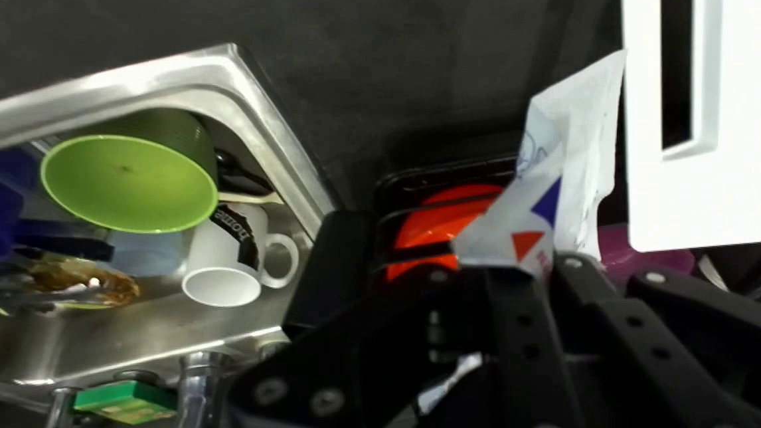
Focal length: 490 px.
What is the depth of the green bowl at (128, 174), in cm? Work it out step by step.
Actual size ~ 15.0 cm
Opposite edges: (43, 183), (215, 164)
Size in pixels = sqrt((215 - 43)**2 + (183 - 164)**2) = 173 px
Depth = focal length * actual size / size in pixels = 490 * 15.0 / 173 = 42.5 cm
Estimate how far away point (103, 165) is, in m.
0.454
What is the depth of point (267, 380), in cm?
8.5
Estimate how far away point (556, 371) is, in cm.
8.1
